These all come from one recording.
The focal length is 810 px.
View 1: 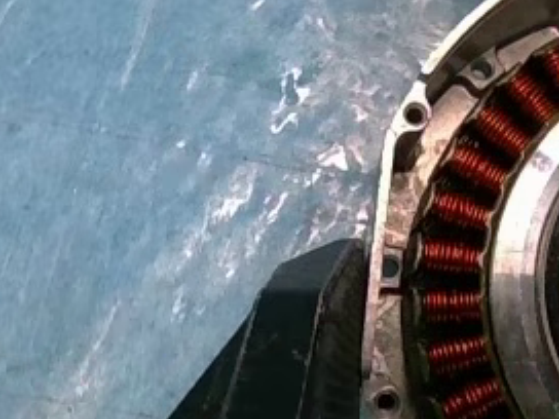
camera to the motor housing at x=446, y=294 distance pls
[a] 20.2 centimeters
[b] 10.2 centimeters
b
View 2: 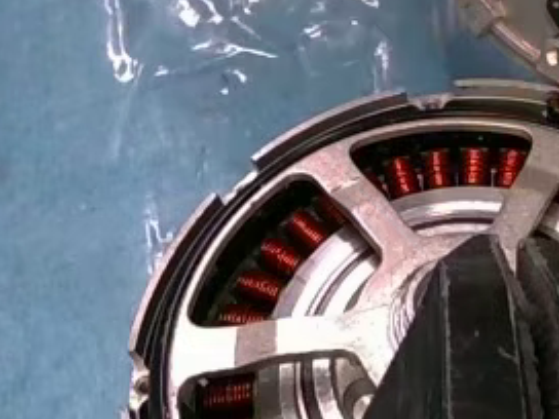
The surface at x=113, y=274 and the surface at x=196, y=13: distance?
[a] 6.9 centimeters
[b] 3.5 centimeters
a
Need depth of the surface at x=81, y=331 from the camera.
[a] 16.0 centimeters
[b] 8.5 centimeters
a
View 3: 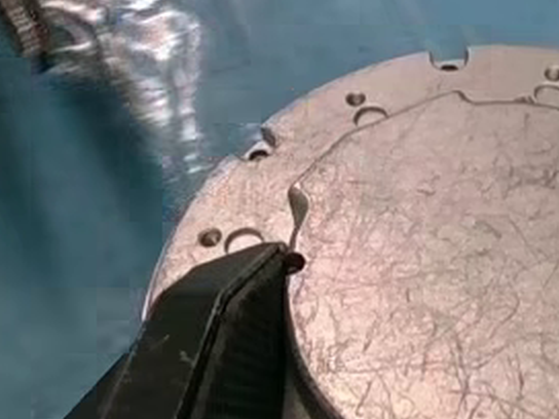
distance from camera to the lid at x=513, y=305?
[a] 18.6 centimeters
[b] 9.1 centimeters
b
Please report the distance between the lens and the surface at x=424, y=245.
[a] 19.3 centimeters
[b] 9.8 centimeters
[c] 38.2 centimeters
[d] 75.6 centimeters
b
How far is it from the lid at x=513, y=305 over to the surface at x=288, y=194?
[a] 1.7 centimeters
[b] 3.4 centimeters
b
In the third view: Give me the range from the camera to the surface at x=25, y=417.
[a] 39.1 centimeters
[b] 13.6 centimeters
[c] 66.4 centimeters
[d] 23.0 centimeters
b
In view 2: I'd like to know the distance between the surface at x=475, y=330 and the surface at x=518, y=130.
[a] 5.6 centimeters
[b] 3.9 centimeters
a
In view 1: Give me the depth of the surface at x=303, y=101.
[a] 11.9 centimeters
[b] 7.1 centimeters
a
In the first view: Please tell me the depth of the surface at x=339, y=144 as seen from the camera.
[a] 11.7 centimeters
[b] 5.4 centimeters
a
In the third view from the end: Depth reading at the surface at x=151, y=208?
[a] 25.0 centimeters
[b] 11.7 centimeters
b
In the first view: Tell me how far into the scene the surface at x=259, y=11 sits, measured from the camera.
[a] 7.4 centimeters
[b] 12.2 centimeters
b
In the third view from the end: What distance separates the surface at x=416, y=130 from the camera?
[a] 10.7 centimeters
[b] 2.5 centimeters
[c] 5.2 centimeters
a
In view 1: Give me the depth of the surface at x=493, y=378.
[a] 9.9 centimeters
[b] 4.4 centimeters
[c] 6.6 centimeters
a
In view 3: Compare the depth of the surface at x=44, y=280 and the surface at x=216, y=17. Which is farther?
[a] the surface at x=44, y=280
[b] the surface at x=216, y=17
b
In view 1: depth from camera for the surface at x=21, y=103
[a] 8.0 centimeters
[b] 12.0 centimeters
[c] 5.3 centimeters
b
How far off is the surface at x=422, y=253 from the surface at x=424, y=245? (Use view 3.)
0.1 centimeters
